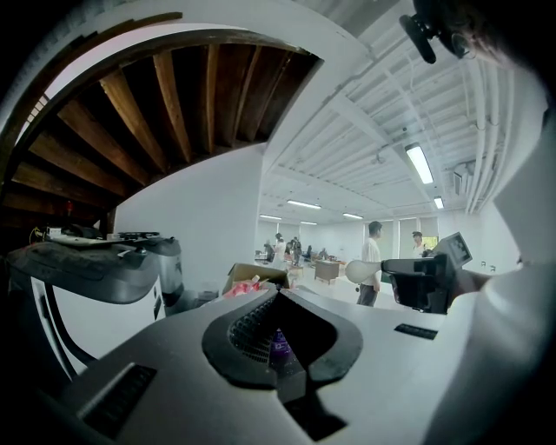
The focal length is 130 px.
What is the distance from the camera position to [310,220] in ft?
16.864

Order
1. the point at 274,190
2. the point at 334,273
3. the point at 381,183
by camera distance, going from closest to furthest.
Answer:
the point at 381,183, the point at 274,190, the point at 334,273

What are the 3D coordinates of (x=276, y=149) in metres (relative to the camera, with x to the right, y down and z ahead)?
(-0.010, -1.012, 1.650)

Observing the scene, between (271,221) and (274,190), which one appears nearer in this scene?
(274,190)

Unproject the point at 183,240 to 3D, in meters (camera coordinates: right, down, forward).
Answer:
(-1.017, 0.177, 1.249)

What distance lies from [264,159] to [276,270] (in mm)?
1600

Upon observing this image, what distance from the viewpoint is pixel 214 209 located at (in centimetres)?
141.2

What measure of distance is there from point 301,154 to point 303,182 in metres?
0.774

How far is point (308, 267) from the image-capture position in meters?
5.323

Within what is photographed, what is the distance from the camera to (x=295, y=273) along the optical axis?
15.512 ft

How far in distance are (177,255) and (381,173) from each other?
3420 mm

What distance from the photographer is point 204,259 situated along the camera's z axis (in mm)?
1339

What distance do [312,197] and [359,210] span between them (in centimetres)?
218.7

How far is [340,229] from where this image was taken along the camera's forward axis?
5432 mm

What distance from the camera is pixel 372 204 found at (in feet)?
12.291

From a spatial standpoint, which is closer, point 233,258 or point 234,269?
point 234,269

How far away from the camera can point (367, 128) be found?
1.052m

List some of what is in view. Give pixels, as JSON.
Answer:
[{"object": "scoop", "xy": [360, 271]}]
